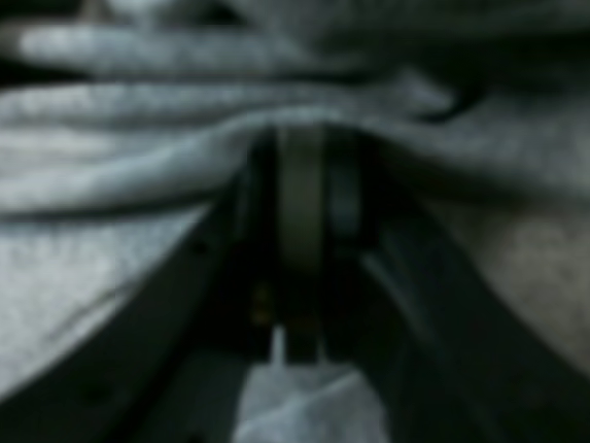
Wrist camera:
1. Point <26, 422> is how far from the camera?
Roughly 5.6 cm.
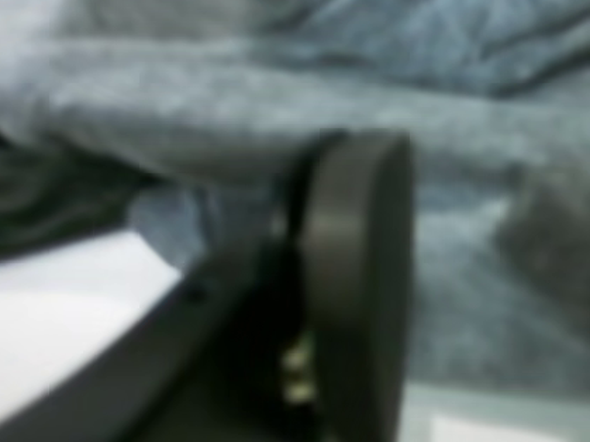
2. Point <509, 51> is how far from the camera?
Roughly 16.3 cm.
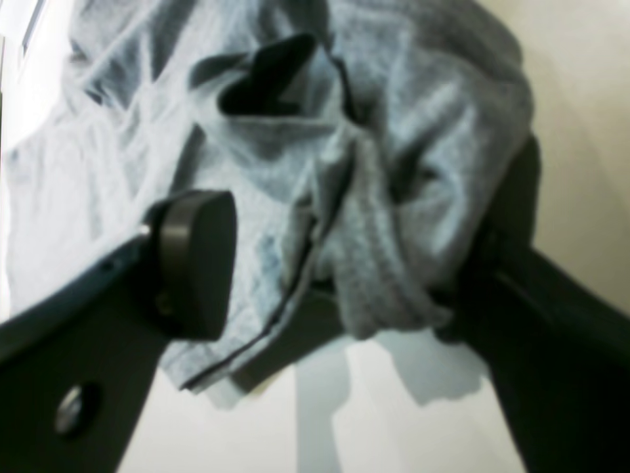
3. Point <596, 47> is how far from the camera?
Roughly 8.7 cm.
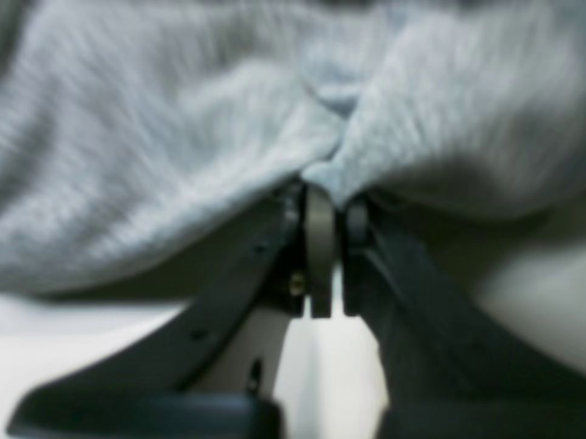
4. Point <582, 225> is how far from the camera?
Roughly 14.0 cm.
